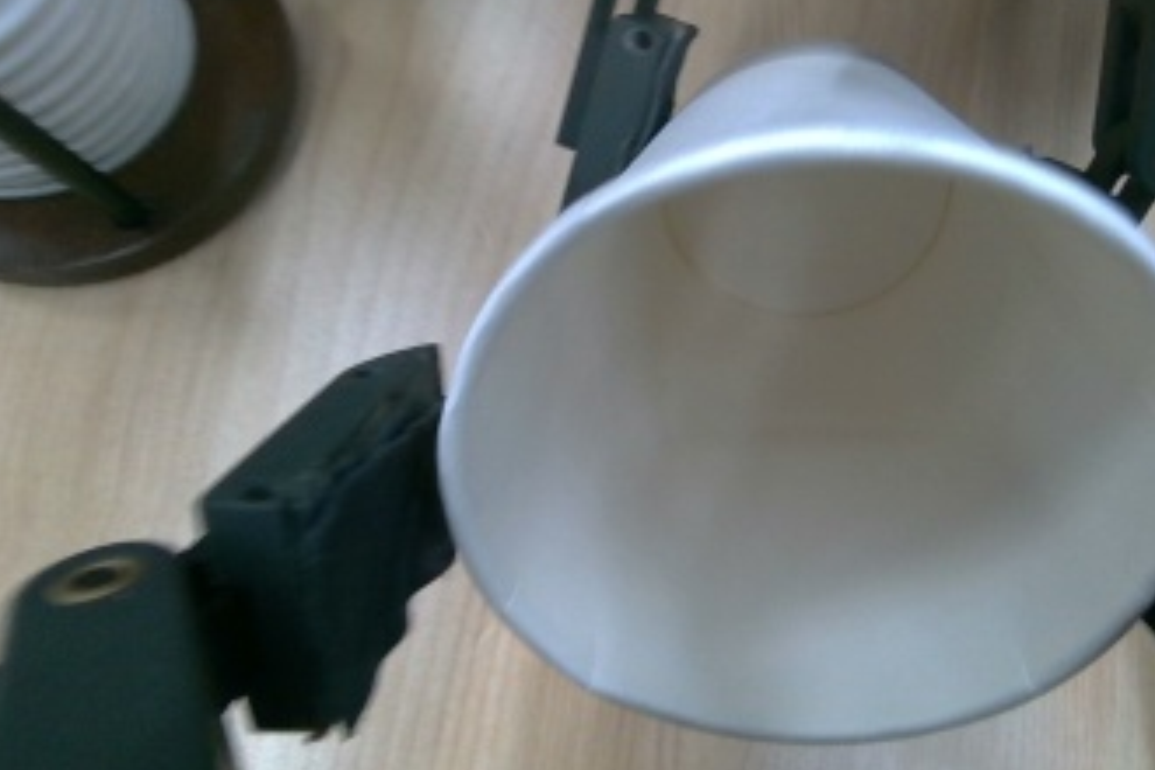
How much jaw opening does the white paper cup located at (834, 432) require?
about 6.8 centimeters
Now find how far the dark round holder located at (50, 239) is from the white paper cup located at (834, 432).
about 17.9 centimeters
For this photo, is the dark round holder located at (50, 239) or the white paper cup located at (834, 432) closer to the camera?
the white paper cup
